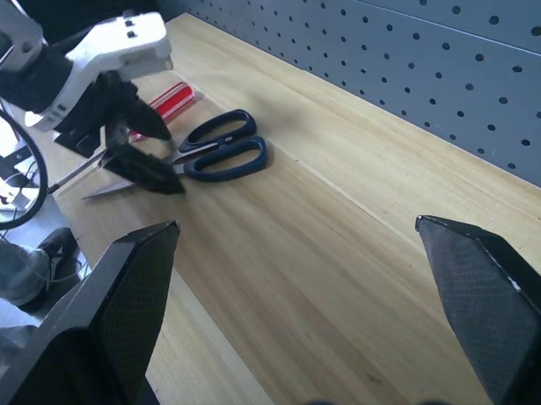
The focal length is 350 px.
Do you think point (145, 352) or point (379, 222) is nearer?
point (145, 352)

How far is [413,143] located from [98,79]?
0.255 m

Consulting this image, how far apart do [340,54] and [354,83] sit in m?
0.029

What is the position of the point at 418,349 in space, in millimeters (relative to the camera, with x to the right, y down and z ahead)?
(87, 86, 201)

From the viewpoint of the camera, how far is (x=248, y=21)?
41.3 cm

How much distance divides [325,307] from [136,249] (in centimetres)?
17.3

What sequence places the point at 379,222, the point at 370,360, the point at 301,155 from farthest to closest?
the point at 301,155 → the point at 379,222 → the point at 370,360

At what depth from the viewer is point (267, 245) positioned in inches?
10.30

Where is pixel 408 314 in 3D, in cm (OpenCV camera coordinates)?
(8.6, 6.9, 21.4)

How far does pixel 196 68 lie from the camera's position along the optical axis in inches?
17.18

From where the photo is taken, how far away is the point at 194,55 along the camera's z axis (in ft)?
1.497

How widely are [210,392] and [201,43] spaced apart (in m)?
0.430

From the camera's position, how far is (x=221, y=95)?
392mm

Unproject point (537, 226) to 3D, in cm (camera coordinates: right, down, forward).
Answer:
(17.9, 1.6, 23.0)

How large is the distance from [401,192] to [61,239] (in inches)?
41.64

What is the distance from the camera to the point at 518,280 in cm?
6.6

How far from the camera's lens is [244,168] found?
0.301 m

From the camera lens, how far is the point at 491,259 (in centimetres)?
7.2

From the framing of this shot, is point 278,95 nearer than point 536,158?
No

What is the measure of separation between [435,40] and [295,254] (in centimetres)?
18.3

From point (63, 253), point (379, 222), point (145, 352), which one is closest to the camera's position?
point (145, 352)

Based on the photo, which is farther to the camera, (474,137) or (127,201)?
(127,201)

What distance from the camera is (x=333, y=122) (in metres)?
0.331
